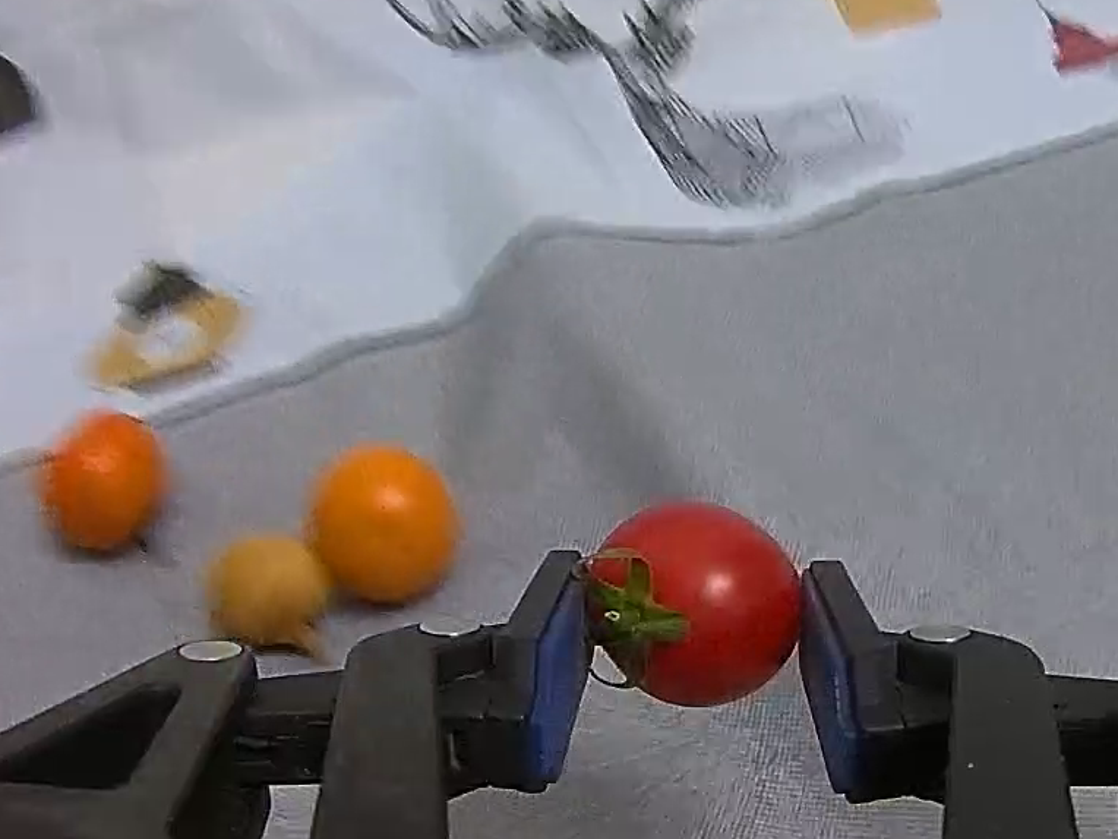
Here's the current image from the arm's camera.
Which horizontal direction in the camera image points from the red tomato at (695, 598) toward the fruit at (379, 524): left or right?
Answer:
left
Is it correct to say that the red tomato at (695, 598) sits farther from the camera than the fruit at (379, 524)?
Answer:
no
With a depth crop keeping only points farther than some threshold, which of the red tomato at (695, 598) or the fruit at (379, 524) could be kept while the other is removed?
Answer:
the fruit
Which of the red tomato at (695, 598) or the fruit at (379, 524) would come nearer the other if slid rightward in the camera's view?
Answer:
the fruit
